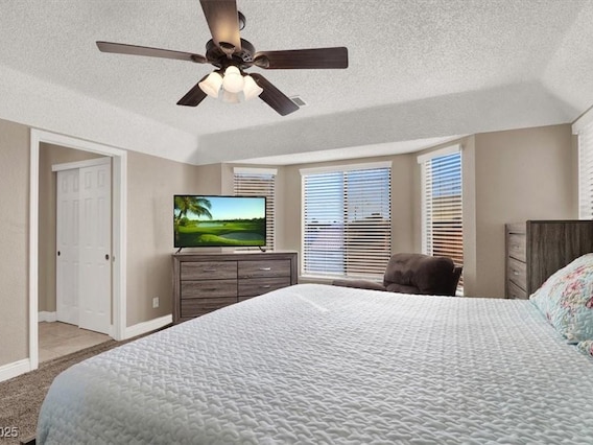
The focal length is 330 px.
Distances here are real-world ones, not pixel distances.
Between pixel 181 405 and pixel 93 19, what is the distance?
7.34 ft

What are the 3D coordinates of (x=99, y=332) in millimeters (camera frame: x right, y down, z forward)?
(-2446, 1370, 4070)

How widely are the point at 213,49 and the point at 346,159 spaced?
10.3ft

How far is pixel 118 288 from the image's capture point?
3.81 metres

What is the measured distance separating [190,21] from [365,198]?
320 cm

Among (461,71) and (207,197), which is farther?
(207,197)

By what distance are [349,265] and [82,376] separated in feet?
13.0

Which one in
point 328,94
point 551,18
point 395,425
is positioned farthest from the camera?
point 328,94

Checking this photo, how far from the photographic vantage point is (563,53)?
227cm

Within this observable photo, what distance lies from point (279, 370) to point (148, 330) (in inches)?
144

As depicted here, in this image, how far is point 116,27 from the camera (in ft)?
6.71

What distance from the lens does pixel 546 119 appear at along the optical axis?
305cm

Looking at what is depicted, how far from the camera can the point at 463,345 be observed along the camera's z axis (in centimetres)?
118

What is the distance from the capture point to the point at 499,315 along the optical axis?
155cm

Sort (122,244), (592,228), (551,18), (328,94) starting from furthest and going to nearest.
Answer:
(122,244)
(328,94)
(592,228)
(551,18)

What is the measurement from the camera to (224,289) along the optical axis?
160 inches

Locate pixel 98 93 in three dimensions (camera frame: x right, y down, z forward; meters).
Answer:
(-1.82, -1.18, 3.01)

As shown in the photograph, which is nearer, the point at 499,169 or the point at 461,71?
the point at 461,71

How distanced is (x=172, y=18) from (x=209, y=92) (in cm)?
53

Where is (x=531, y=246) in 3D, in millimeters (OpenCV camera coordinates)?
(1738, 174, 2451)

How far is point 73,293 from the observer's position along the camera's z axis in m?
4.41

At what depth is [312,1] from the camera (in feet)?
6.00
